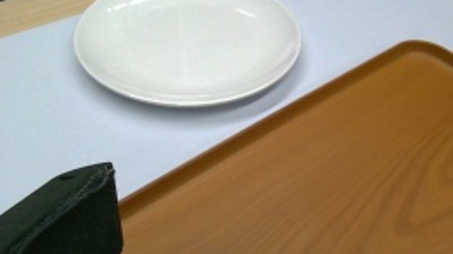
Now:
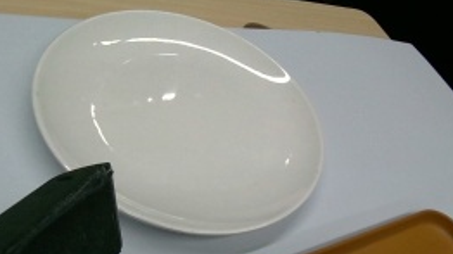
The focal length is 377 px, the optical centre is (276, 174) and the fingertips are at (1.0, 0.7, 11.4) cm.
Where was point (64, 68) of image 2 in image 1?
[93, 32]
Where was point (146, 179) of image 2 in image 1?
[173, 86]
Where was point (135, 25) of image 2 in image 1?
out of view
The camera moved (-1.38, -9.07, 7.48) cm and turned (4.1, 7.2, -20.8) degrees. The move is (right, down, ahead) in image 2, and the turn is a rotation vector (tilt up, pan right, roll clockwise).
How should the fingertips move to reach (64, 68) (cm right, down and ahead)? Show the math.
Same point in image 1: (93, 32)
Lens distortion: small
With the camera's turn undone = (93, 32) rotated by (-4.1, -7.2, 20.8) degrees = (100, -12)
Parallax in y = -12 − 68 = -80 px
Pixels from centre = -12 − 174 = -186 px
Depth = (focal length × move down − pixels from centre × move ahead) / parallax = (377 × (-9.07) − (-186) × 7.48) / (-80) = (-3419.39 − (-1391.28)) / (-80) = -2028.11 / (-80) = 25.4 cm
Right of the camera ≈ -14.4 cm
Down from the camera ≈ -7.3 cm
Offset = (right, down, depth) − fingertips = (-14.4, -7.3, 25.4) − (1.0, 0.7, 11.4) = (-15.4, -8.0, 14.0) cm
Would the fingertips close on that exact spot? no
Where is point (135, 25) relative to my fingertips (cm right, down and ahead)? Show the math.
Same point in image 1: out of view, so can't triangulate
Depth ≈ 29.4 cm
Right of the camera ≈ -11.1 cm
Down from the camera ≈ -11.8 cm
Offset = (right, down, depth) − fingertips = (-11.1, -11.8, 29.4) − (1.0, 0.7, 11.4) = (-12.1, -12.5, 18.0) cm
Would the fingertips close on that exact spot? no
